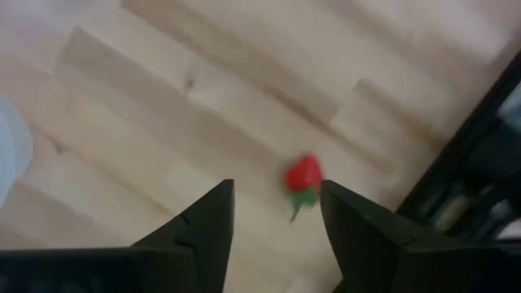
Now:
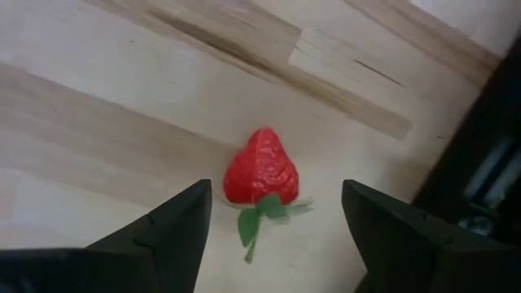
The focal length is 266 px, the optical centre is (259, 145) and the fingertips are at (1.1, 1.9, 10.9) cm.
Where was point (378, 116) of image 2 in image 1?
[376, 161]
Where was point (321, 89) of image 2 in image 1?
[346, 139]
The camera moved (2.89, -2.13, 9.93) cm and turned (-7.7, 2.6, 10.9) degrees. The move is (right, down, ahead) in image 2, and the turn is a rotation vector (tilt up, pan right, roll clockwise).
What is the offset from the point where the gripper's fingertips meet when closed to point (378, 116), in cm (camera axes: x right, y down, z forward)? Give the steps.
Same point in image 1: (376, 161)
Lens distortion: small
With the camera's turn undone = (376, 161) rotated by (7.7, -2.6, -10.9) degrees = (360, 104)
Shift in x = 360 - 378 = -18 px
Pixels from centre = 360 - 259 = 101 px
Depth = (focal length * move right - pixels from centre * move ahead) / shift = (266 * 2.89 - 101 * 9.93) / (-18) = (768.74 - 1002.93) / (-18) = -234.19 / (-18) = 13.0 cm
Right of the camera = (x - centre x) * depth / focal length = (378 - 259) * 13.0 / 266 = 5.8 cm
Down from the camera = (y - centre y) * depth / focal length = (116 - 145) * 13.0 / 266 = -1.4 cm
Offset = (right, down, depth) - fingertips = (5.8, -1.4, 13.0) - (1.1, 1.9, 10.9) = (4.7, -3.3, 2.1) cm
If I closed now, would that point be between the fingertips? no
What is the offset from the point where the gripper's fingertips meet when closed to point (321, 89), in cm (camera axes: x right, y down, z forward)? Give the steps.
Same point in image 1: (346, 139)
Lens distortion: small
With the camera's turn undone = (346, 139) rotated by (7.7, -2.6, -10.9) degrees = (328, 88)
Shift in x = 328 - 321 = 7 px, too small to triangulate
Depth by eye ≈ 12.0 cm
Right of the camera = (x - centre x) * depth / focal length = (321 - 259) * 12.0 / 266 = 2.8 cm
Down from the camera = (y - centre y) * depth / focal length = (89 - 145) * 12.0 / 266 = -2.5 cm
Offset = (right, down, depth) - fingertips = (2.8, -2.5, 12.0) - (1.1, 1.9, 10.9) = (1.7, -4.4, 1.1) cm
If I closed now, would that point be between the fingertips? no
